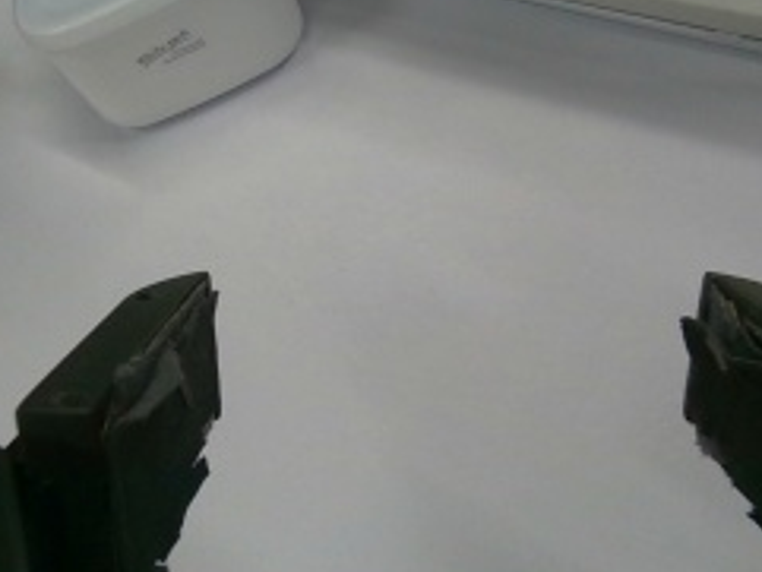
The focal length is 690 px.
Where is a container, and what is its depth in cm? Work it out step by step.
Pixel: (153, 1)
Edges: (17, 12), (301, 12)
Apparent size = 301 - 17 = 284 px
Actual size ≈ 11.6 cm
Depth = focal length * actual size / apparent size = 690 * 11.6 / 284 = 28.2 cm
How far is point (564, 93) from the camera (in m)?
0.259
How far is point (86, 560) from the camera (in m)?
0.069
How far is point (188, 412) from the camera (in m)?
0.086
